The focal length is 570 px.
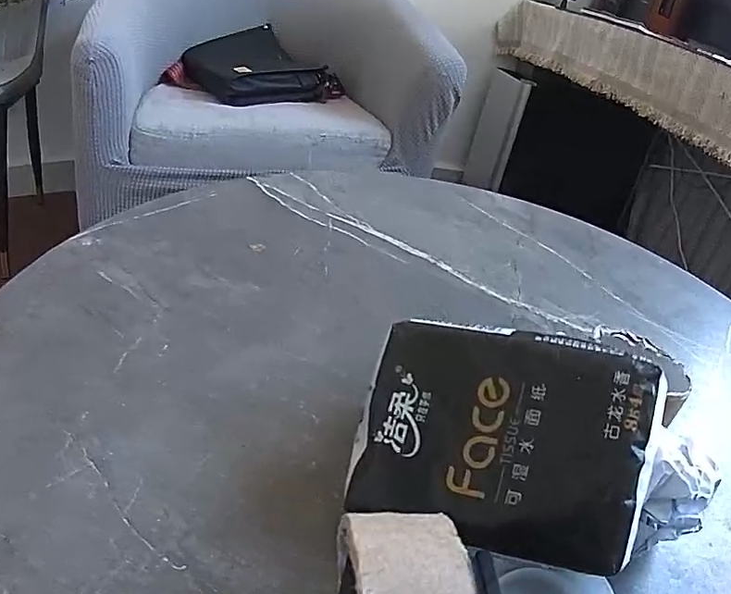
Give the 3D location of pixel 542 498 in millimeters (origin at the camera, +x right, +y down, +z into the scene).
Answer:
(41, 46, 120)

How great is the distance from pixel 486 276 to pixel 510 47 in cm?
150.7

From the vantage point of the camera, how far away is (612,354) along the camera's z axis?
0.130m

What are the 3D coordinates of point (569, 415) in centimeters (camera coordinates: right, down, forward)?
(4.8, 2.7, 12.5)

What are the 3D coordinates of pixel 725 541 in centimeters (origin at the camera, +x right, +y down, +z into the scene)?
(13.0, 8.2, 16.0)

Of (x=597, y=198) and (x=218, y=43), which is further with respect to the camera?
(x=597, y=198)

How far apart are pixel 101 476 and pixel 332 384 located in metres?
0.085

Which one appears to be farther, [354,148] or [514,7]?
[514,7]

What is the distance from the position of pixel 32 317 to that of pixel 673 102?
3.753 ft

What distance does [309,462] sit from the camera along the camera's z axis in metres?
0.165

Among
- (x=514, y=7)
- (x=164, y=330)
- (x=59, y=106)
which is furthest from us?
(x=514, y=7)

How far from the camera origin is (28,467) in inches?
5.67

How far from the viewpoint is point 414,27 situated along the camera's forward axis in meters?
1.062

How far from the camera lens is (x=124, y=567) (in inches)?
4.90

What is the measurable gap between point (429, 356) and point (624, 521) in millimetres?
64

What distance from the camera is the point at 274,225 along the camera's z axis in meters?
0.294

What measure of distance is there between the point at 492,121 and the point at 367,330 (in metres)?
1.483

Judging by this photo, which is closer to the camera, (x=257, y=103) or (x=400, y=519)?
(x=400, y=519)

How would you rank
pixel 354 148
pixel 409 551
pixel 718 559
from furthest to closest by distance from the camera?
pixel 354 148 > pixel 718 559 > pixel 409 551

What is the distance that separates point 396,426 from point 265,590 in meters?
0.054

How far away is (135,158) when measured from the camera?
3.028 ft

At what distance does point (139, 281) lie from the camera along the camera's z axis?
23.3 centimetres

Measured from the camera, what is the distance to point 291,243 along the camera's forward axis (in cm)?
28.0
